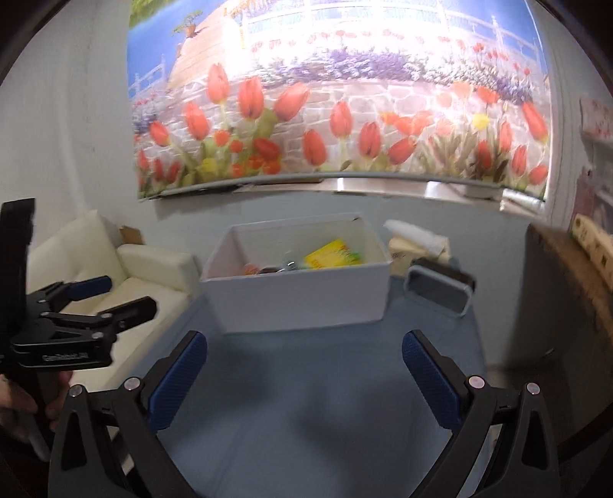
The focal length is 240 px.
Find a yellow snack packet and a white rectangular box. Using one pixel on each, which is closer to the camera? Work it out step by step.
Yellow snack packet: pixel (331, 259), depth ≈ 46.4 cm
White rectangular box: pixel (302, 295), depth ≈ 34.7 cm
Comparison: 34.7 < 46.4
Answer: white rectangular box
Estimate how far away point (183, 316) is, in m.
0.44
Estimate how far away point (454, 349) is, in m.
0.31
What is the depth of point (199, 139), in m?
0.60
